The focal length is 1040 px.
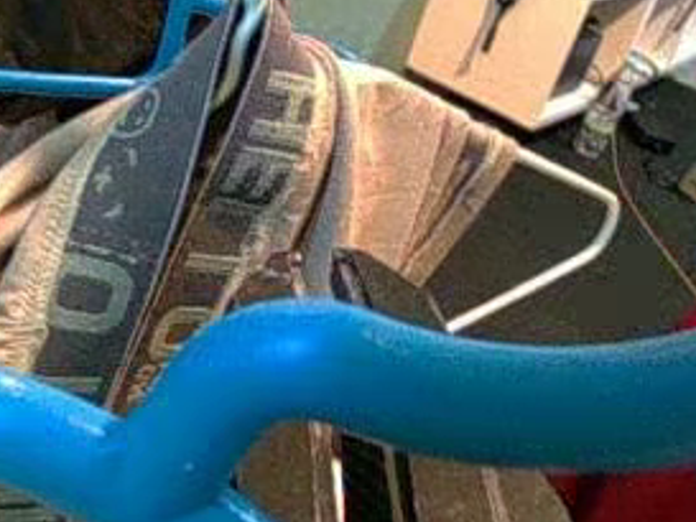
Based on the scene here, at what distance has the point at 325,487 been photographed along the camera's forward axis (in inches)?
3.06

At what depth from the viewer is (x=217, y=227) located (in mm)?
174

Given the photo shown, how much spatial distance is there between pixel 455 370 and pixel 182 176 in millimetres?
107

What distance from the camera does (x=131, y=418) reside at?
0.067 m

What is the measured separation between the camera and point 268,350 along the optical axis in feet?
0.207

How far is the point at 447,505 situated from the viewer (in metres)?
0.077

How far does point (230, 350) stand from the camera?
64 mm

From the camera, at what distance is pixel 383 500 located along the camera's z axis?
0.079 meters

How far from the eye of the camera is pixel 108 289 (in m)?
0.161

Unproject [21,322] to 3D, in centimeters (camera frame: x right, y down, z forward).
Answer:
(-5.2, 1.0, 16.1)

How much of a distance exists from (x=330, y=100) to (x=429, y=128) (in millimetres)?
36

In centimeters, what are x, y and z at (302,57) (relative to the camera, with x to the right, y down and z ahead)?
(-0.8, -3.5, 17.7)

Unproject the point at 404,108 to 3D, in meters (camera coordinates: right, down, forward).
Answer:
(0.011, -0.031, 0.208)

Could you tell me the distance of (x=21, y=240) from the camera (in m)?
0.165
